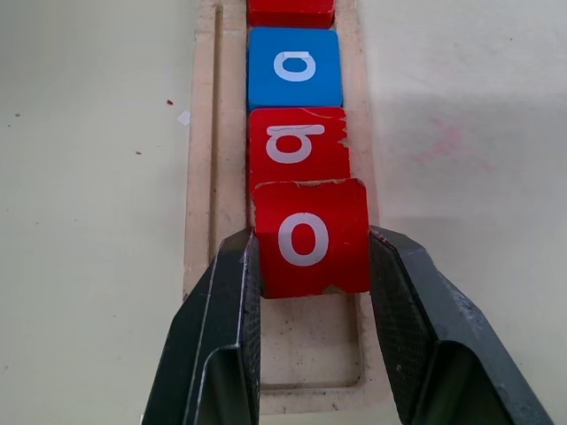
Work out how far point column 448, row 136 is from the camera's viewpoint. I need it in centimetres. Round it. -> 12
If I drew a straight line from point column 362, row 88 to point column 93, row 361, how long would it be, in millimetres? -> 118
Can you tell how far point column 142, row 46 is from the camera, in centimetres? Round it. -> 12
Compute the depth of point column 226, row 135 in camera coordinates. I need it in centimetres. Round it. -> 11
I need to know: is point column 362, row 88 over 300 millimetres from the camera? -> No.
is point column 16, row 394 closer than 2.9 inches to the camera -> No.
